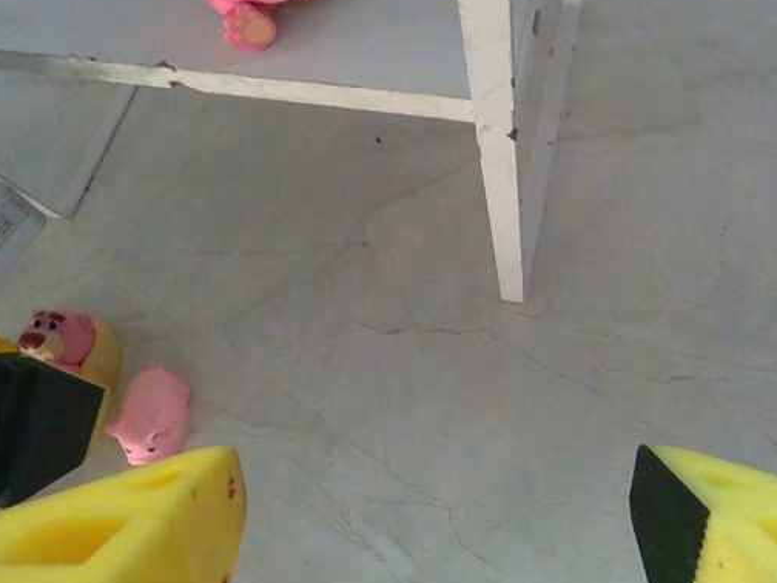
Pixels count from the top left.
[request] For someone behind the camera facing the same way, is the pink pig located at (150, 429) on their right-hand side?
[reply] No
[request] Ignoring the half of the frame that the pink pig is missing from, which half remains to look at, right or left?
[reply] Left
